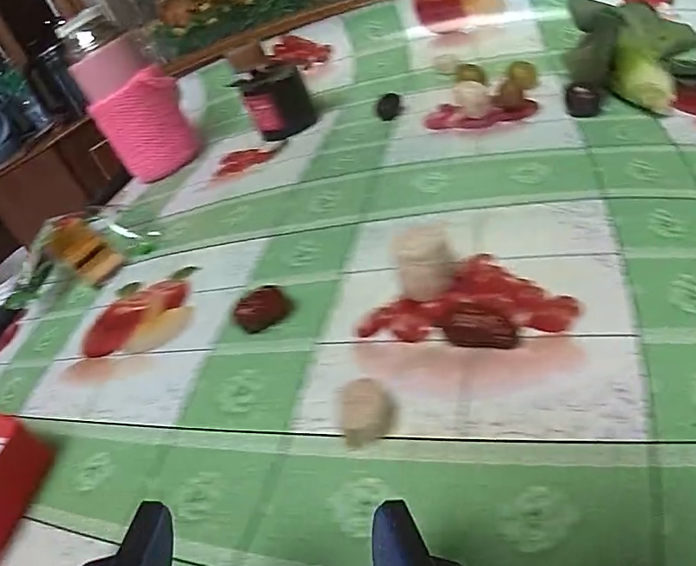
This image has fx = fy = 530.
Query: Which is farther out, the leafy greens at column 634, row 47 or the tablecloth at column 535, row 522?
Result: The leafy greens.
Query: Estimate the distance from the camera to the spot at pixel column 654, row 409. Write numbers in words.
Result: One hundred fifty-six millimetres.
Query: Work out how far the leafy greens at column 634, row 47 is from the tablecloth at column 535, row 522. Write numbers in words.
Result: Three hundred twenty millimetres.
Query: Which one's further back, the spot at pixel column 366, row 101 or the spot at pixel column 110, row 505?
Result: The spot at pixel column 366, row 101.
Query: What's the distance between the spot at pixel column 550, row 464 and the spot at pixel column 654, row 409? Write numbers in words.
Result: Forty-three millimetres.
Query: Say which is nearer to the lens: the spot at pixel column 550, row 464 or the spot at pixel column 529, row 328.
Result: The spot at pixel column 550, row 464.
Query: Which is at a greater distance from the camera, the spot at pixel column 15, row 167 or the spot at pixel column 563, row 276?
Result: The spot at pixel column 15, row 167.
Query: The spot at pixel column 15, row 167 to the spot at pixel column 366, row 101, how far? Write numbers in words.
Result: One thousand three hundred thirty-seven millimetres.
